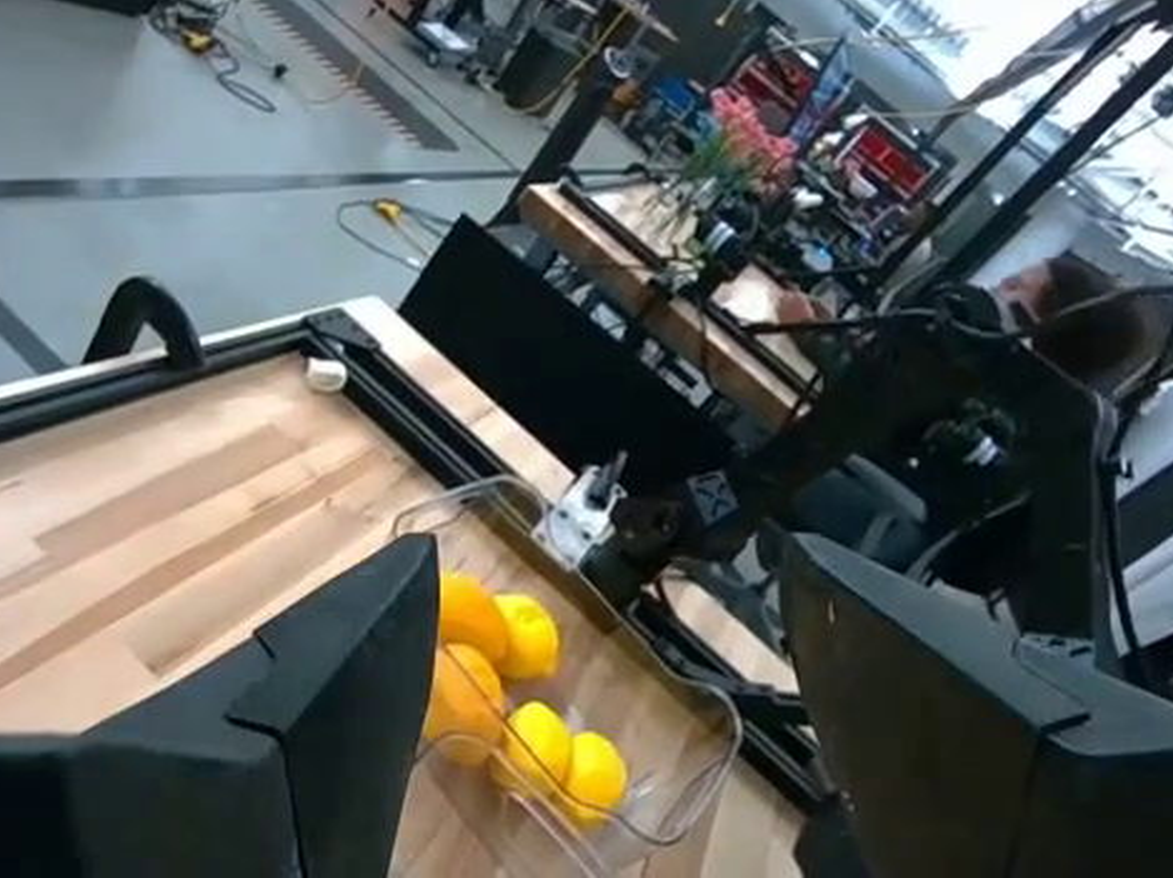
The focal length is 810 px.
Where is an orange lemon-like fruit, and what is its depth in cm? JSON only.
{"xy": [531, 629], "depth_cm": 59.9}
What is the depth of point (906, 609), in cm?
8.1
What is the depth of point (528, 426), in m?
1.78
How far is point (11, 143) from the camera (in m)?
2.25
